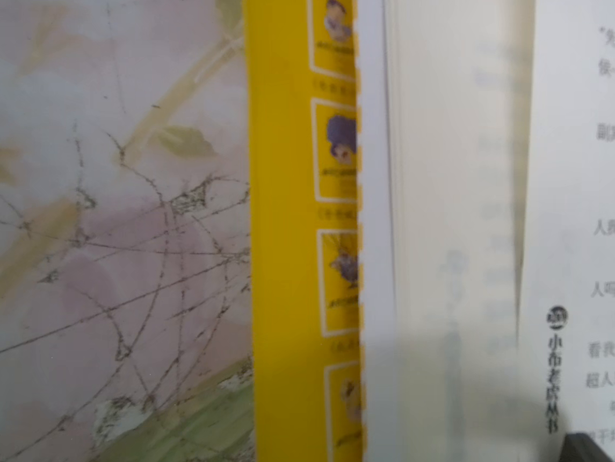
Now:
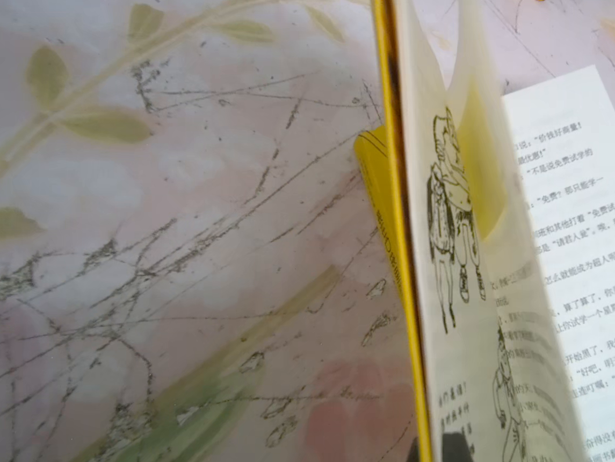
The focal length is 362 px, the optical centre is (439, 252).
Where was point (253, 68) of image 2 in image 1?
hidden
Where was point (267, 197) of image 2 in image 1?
hidden
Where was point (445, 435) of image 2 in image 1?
moved
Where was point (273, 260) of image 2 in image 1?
hidden
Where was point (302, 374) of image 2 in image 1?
hidden
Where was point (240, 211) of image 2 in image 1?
hidden
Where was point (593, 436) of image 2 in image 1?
out of view
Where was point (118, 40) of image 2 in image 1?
out of view
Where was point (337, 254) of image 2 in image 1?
hidden
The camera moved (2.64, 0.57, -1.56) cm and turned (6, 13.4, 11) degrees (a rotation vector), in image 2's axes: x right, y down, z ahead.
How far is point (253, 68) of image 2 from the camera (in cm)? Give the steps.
Match in image 1: hidden, so can't triangulate
Estimated depth ≈ 18.5 cm
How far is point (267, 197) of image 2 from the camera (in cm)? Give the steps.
Match in image 1: hidden, so can't triangulate
Estimated depth ≈ 17.3 cm
